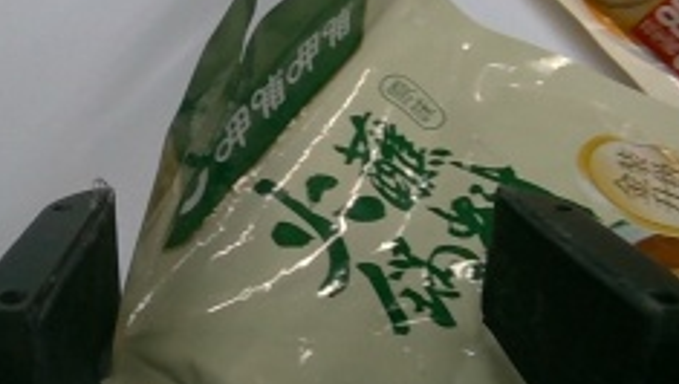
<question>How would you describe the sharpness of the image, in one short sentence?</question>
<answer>The image is somewhat soft and lacks fine detail.</answer>
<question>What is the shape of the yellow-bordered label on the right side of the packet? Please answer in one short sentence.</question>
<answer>The yellow-bordered label is rounded, roughly oval in shape.</answer>
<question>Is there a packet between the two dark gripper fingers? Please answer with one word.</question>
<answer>Yes</answer>
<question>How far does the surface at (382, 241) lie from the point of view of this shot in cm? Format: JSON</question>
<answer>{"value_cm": 13.7}</answer>
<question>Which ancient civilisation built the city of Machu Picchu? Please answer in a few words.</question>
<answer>The Inca civilisation</answer>
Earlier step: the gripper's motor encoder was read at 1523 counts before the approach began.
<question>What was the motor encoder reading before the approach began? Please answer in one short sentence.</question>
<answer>The motor encoder reading was 1523 counts.</answer>
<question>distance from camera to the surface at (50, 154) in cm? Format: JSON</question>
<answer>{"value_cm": 13.3}</answer>
